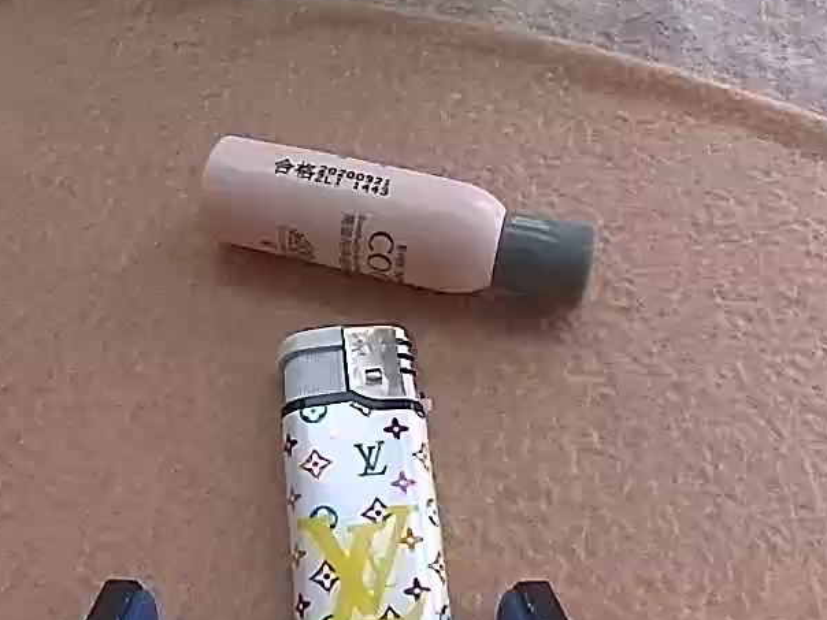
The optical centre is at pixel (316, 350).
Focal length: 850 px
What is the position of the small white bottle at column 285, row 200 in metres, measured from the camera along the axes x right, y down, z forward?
(-0.007, -0.032, 0.147)
